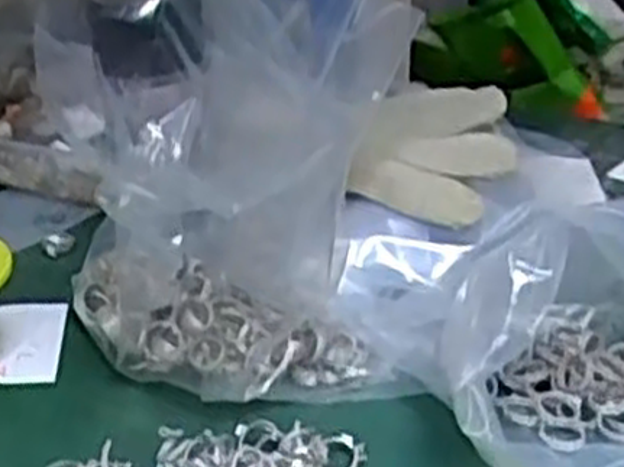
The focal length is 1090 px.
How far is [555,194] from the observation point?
28.11 inches

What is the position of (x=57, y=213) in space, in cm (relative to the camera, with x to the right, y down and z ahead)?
(-18.1, -1.4, 76.4)

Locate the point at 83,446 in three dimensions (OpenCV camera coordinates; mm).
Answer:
(-119, 111, 561)

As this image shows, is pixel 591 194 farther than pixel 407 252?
Yes

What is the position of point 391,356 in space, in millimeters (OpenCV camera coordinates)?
(43, 67, 604)

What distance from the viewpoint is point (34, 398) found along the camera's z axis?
60.4cm

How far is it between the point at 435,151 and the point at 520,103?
1.005 m

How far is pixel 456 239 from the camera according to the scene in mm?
668

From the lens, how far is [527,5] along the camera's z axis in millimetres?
1702

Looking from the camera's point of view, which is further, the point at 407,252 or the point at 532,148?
the point at 532,148

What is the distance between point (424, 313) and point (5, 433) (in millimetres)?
240

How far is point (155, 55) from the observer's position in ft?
1.953

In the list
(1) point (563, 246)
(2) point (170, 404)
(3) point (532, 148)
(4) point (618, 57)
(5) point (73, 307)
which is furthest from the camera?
(4) point (618, 57)

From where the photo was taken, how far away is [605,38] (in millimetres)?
1767

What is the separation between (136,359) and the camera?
0.601 meters

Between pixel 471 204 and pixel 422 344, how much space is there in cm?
11.2

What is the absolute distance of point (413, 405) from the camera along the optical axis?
1.915 feet

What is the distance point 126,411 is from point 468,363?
0.196m

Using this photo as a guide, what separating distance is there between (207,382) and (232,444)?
0.207 ft

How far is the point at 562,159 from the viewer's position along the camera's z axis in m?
0.773

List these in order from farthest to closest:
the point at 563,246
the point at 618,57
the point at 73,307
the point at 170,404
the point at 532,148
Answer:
the point at 618,57, the point at 532,148, the point at 73,307, the point at 170,404, the point at 563,246

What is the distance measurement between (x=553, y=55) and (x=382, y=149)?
3.923ft

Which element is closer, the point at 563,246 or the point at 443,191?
the point at 563,246
